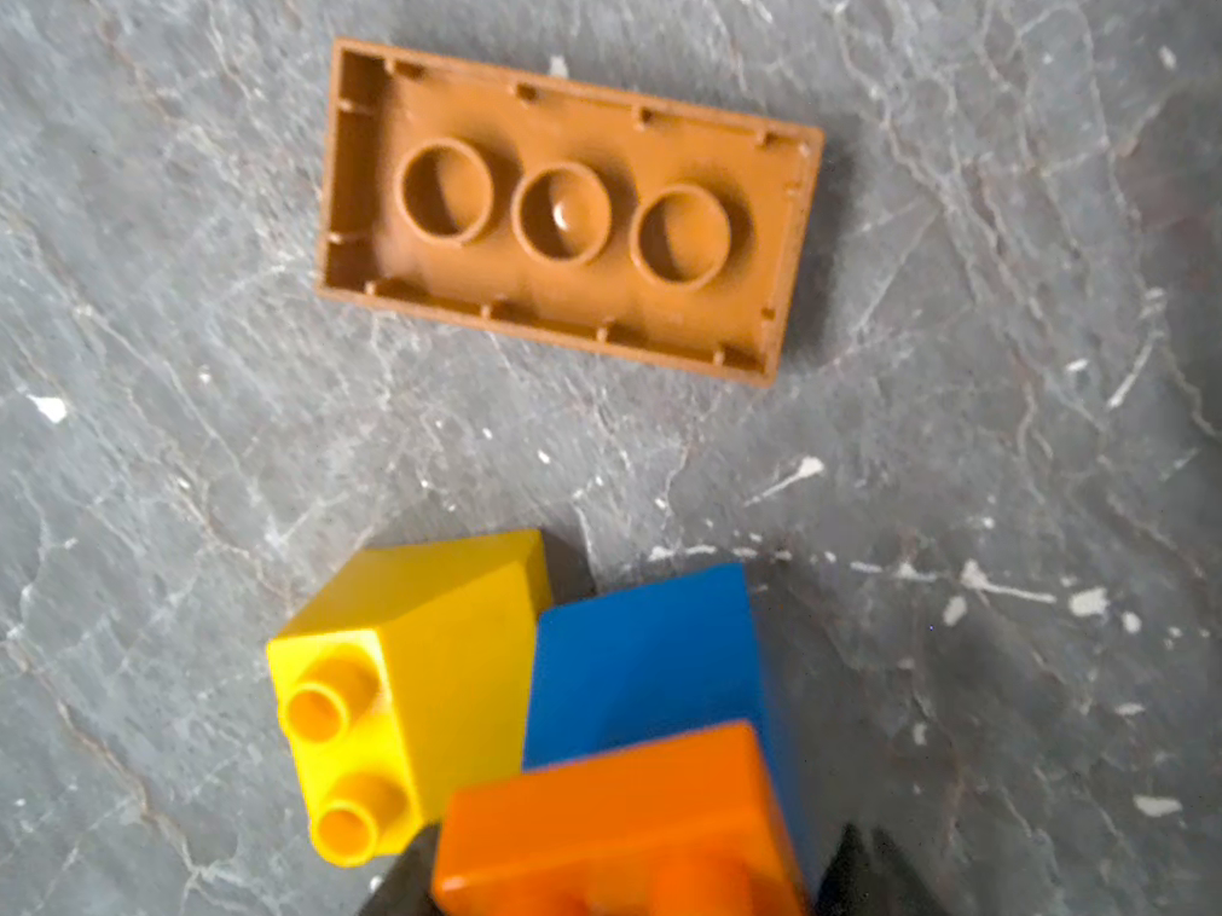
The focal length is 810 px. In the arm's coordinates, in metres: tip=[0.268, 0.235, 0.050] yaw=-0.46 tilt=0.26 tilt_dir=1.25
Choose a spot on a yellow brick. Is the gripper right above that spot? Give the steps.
Yellow brick: pixel (401, 662)
Where the gripper would land: (665, 865)
Gap right in the image: about -0.035 m
Gap up in the image: about 0.015 m
Image right, in the arm's axes = (cos(yaw), sin(yaw)) = (cos(-0.46), sin(-0.46)) = (0.896, -0.444)
Image up, in the arm's axes = (-sin(yaw), cos(yaw)) = (0.444, 0.896)
Move = gap right * image right + gap up * image up = -0.035 * (0.896, -0.444) + 0.015 * (0.444, 0.896) = (-0.025, 0.029) m
Goal = tip + move = (0.268, 0.235) + (-0.025, 0.029) = (0.243, 0.264) m
Distance to move = sqrt((-0.025)^2 + 0.029^2) = 0.038 m
Lined up (within 0.02 m)? 0.038 >= 0.02, so no
